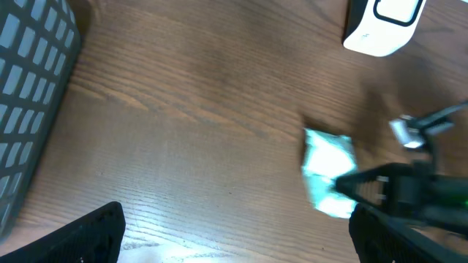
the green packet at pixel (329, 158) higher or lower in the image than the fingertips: higher
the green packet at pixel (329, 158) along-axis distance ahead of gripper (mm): 220
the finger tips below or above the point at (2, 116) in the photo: below
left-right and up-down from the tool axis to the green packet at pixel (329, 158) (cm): right: 14, then down: 11
